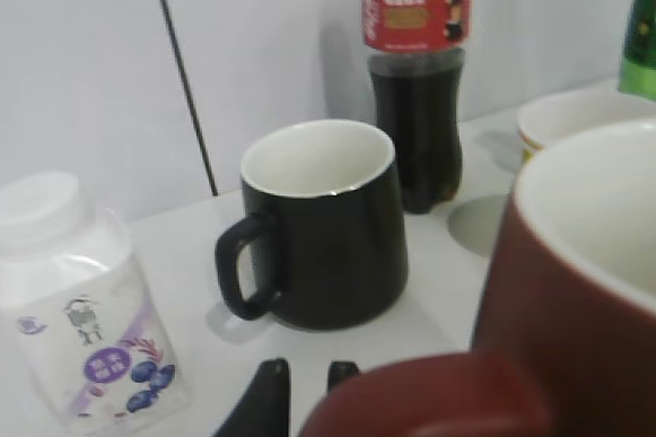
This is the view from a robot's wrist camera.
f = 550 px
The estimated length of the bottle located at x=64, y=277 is 12 centimetres.
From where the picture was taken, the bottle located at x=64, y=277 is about 21 centimetres away.
